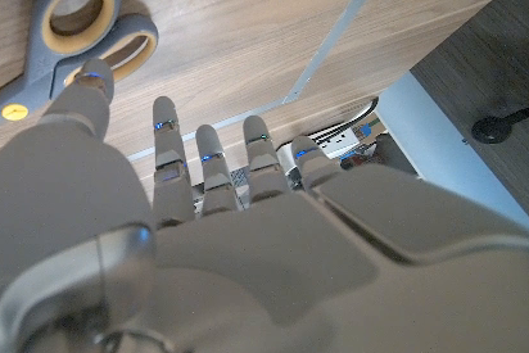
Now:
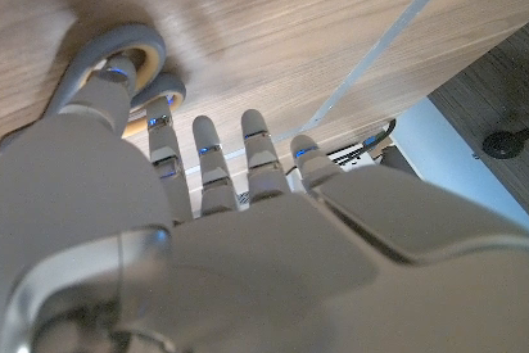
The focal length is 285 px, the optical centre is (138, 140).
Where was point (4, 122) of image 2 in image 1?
[0, 74]
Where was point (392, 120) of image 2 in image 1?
[374, 97]
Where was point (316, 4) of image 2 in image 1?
out of view
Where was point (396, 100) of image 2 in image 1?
[376, 76]
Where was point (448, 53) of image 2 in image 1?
[418, 27]
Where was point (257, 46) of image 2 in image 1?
[227, 10]
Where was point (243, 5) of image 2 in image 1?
out of view
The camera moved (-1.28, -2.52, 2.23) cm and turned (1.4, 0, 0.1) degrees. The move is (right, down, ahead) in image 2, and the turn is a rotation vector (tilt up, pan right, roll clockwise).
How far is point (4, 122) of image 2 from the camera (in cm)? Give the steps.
Same point in image 1: (0, 74)
Lens distortion: small, but non-square pixels can throw off triangulation
Depth ~ 16.3 cm
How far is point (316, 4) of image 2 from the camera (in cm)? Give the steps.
Same point in image 1: out of view, so can't triangulate
Depth ~ 16.6 cm
